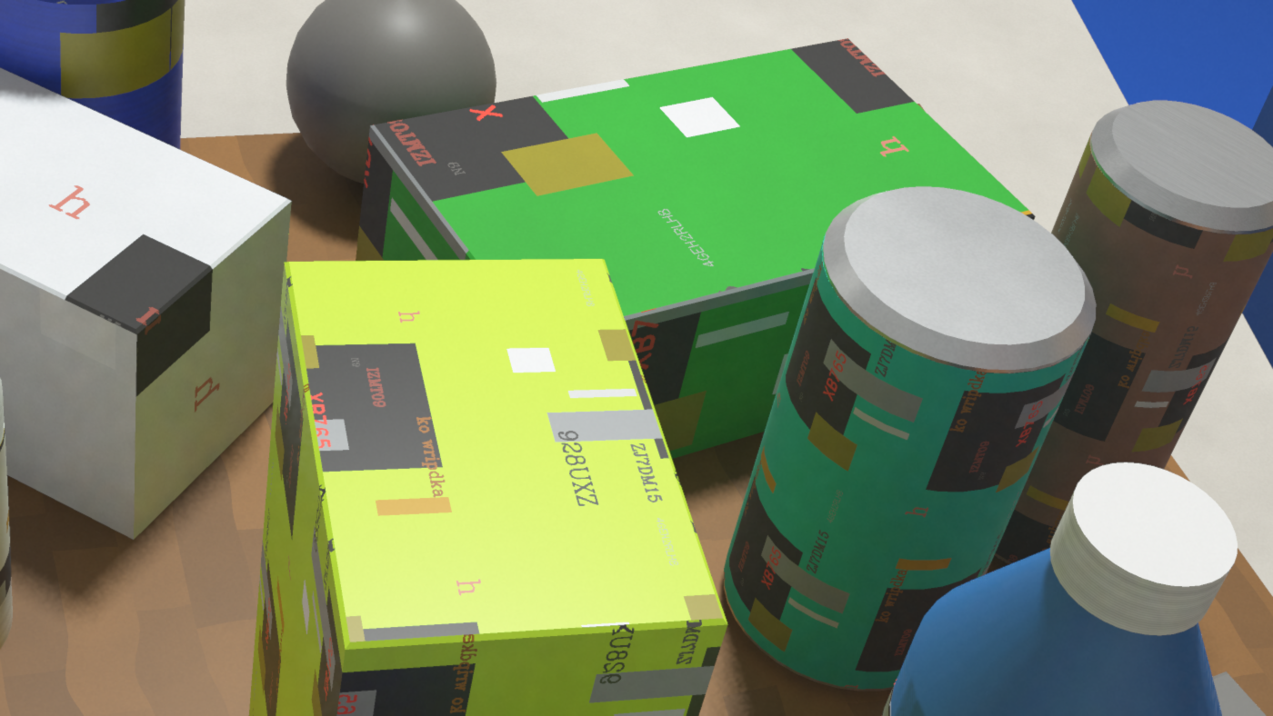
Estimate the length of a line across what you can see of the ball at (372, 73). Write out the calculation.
Real size ≈ 6.4 cm
Opposite edges: (295, 122), (468, 15)
Size in pixels = √((468 - 295)² + (122 - 15)²) = 203 px
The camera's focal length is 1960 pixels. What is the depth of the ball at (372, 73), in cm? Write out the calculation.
Distance from the camera = focal length · real size / size in pixels = 1960 · 6.4 / 203 = 61.8 cm
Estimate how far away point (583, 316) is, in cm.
37.6
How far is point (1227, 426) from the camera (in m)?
0.629
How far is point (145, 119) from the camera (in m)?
0.553
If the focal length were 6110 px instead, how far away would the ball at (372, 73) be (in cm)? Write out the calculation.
Distance from the camera = focal length · real size / size in pixels = 6110 · 6.4 / 203 = 192.6 cm
